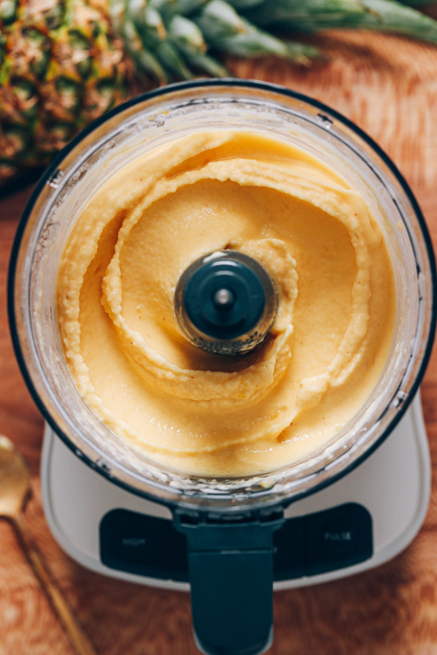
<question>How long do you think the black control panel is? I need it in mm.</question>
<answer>Approximately 141 millimetres</answer>
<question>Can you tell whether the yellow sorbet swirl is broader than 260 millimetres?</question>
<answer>No</answer>
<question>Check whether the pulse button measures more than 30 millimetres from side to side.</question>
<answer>Yes</answer>
